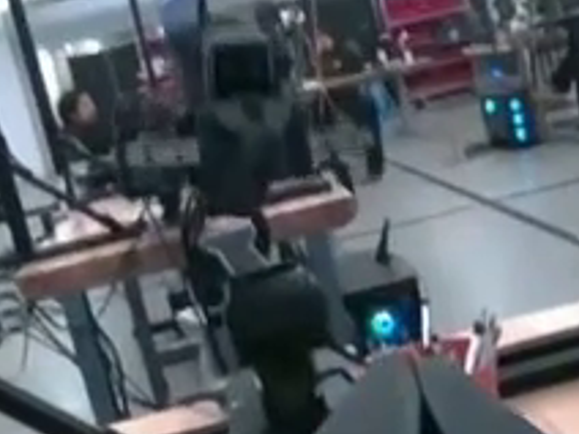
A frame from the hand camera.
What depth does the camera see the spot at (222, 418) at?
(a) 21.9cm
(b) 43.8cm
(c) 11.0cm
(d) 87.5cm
(d) 87.5cm

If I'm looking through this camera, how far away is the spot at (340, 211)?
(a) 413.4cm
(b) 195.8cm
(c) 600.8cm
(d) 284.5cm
(b) 195.8cm

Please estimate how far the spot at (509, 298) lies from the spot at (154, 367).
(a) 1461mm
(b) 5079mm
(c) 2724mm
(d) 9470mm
(a) 1461mm

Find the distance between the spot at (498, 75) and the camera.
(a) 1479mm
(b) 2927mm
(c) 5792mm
(c) 5792mm

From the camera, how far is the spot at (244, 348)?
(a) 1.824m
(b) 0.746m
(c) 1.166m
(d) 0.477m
(b) 0.746m

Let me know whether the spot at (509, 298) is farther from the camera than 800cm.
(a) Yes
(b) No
(b) No

